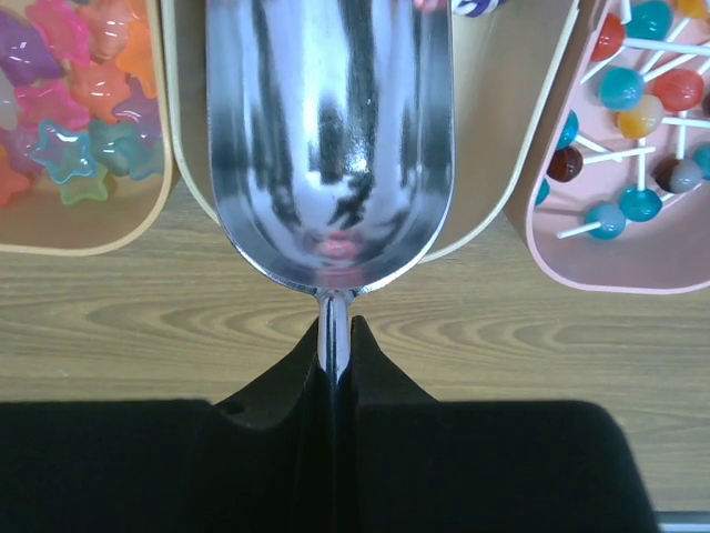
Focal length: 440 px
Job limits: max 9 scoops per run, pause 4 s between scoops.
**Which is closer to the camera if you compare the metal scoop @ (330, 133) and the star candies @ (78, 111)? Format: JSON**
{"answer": "metal scoop"}

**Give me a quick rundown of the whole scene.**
A shiny metal scoop is held over a beige tray, seen from above. A peach-tan tray of colourful star-shaped pieces is on the left, and a pink tray of lollipop-like balls on white sticks is on the right. The trays sit on a wood-grain surface.

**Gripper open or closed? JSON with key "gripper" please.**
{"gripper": "closed"}

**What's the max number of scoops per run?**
9 scoops

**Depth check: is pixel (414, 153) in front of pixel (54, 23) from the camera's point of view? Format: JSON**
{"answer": true}

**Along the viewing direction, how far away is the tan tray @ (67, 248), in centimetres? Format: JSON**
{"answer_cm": 13.8}

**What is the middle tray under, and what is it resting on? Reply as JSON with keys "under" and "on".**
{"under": "metal scoop", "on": "wood-grain surface"}

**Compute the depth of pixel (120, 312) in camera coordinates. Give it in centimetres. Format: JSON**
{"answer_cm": 20.8}

